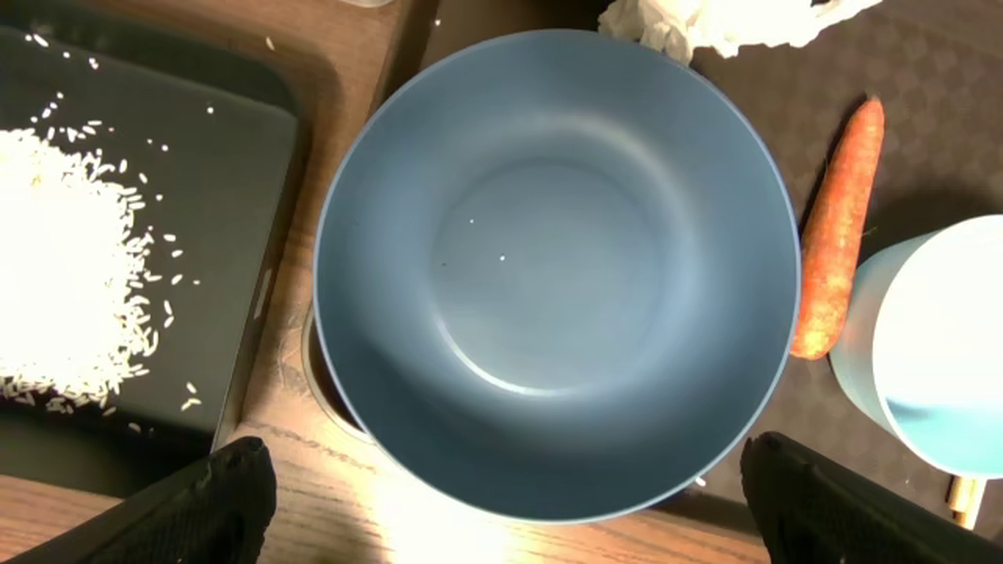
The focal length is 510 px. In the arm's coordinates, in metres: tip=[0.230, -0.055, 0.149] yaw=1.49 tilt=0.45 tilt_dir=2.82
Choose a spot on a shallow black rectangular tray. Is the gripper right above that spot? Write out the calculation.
Shallow black rectangular tray: pixel (224, 173)
Spot straight below the gripper: (466, 344)
Gap right in the picture ≈ -0.114 m
Gap up in the picture ≈ 0.081 m
Picture right, in the arm's axes = (cos(yaw), sin(yaw)) = (cos(1.49), sin(1.49)) = (0.081, 0.997)
Picture up, in the arm's axes = (-sin(yaw), cos(yaw)) = (-0.997, 0.081)
Move = gap right * picture right + gap up * picture up = -0.114 * (0.081, 0.997) + 0.081 * (-0.997, 0.081) = (-0.090, -0.107) m
Goal = tip + move = (0.230, -0.055) + (-0.090, -0.107) = (0.140, -0.162) m
Length of the move = sqrt((-0.090)^2 + (-0.107)^2) = 0.140 m
Lined up (within 0.02 m)? 0.140 >= 0.02, so no
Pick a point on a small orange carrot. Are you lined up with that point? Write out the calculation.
Small orange carrot: pixel (831, 242)
Spot straight below the gripper: (466, 344)
Gap right in the picture ≈ 0.174 m
Gap up in the picture ≈ 0.052 m
Picture right, in the arm's axes = (cos(yaw), sin(yaw)) = (cos(1.49), sin(1.49)) = (0.081, 0.997)
Picture up, in the arm's axes = (-sin(yaw), cos(yaw)) = (-0.997, 0.081)
Move = gap right * picture right + gap up * picture up = 0.174 * (0.081, 0.997) + 0.052 * (-0.997, 0.081) = (-0.038, 0.178) m
Goal = tip + move = (0.230, -0.055) + (-0.038, 0.178) = (0.192, 0.123) m
Length of the move = sqrt((-0.038)^2 + 0.178^2) = 0.182 m
Lined up (within 0.02 m)? 0.182 >= 0.02, so no
